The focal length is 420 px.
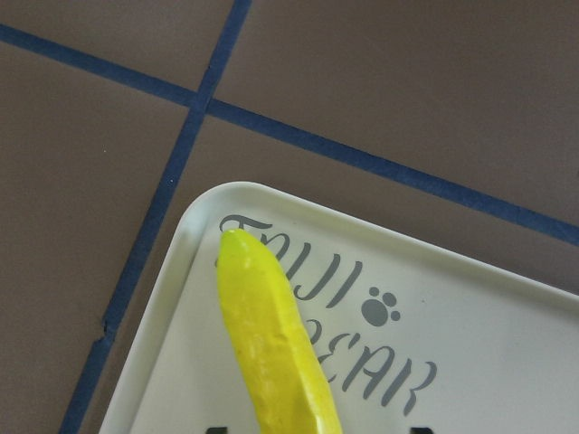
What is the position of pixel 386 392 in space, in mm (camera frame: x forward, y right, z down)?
(210, 48, 87)

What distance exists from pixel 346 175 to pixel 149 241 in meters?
0.112

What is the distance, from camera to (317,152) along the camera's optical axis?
230mm

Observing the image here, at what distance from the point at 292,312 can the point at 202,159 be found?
0.098 m

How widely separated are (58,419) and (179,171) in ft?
0.474

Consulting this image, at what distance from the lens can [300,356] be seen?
0.187m

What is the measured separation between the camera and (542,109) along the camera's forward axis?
227 mm

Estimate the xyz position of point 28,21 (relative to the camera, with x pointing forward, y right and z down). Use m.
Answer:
(0.250, -0.156, -0.119)

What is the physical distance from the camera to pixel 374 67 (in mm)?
235

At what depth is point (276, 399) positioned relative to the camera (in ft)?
0.598

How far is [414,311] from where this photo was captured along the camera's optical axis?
0.215m

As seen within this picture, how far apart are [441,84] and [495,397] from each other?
0.166 meters

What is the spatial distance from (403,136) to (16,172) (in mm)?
218

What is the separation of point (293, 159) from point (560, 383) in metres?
0.176

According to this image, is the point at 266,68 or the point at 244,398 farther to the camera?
the point at 266,68

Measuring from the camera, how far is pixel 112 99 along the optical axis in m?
0.240

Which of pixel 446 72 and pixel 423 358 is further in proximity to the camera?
pixel 446 72

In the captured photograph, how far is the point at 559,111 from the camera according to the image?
8.93 inches

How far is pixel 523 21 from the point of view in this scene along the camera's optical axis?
23.4 cm

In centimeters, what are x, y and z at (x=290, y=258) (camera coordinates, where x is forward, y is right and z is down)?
(22.1, 0.0, 2.0)

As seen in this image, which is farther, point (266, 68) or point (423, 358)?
point (266, 68)
